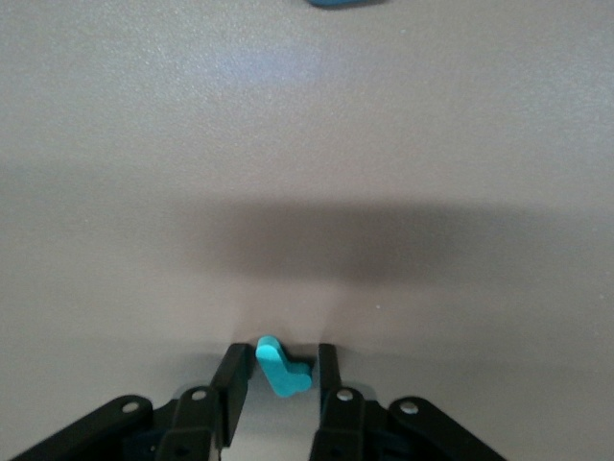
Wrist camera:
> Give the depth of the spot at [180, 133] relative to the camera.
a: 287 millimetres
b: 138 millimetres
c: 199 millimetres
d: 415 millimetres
b
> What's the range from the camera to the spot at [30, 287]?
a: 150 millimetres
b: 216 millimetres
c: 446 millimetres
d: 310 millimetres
a
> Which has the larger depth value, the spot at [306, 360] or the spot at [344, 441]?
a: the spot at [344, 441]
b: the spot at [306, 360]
b
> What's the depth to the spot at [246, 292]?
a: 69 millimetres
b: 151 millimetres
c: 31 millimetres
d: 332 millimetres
b
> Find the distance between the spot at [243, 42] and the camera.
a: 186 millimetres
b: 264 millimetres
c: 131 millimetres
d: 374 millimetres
c
